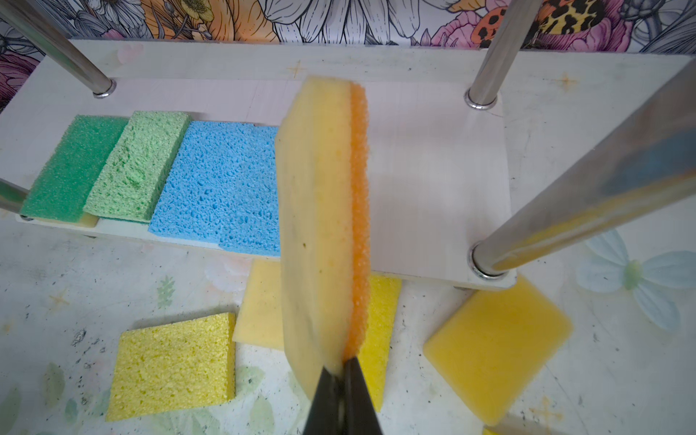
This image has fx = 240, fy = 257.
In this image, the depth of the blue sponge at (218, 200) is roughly 9 inches.
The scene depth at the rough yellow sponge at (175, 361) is 10 inches.
